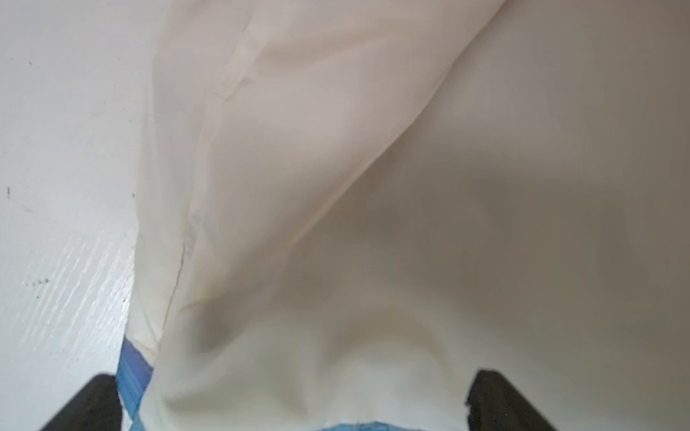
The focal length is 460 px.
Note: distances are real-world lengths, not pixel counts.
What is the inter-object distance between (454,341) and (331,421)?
0.154 feet

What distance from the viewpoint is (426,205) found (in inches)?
6.24

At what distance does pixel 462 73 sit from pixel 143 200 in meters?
0.12

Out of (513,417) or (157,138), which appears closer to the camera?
(513,417)

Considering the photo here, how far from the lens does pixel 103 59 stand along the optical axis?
15.9 centimetres

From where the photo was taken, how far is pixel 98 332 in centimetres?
16.7

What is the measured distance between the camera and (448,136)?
15.6 centimetres

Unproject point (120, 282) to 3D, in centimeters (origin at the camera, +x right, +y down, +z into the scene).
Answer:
(-8.3, 2.3, 16.5)

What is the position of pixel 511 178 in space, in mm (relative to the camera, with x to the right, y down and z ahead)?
(54, -13, 157)

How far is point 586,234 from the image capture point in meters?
0.16

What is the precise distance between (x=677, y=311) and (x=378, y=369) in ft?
0.31

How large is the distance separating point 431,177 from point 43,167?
5.73 inches

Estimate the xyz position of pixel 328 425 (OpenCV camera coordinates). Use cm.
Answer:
(-0.6, 6.2, 16.0)

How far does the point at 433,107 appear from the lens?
0.511 ft

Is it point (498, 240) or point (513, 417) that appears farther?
point (498, 240)

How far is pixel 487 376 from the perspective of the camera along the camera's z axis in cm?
10.0

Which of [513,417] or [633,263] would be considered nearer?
[513,417]

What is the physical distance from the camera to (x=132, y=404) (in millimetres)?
155

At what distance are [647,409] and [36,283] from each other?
211 millimetres

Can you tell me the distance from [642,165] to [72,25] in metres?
0.21

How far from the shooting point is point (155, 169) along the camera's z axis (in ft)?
0.53
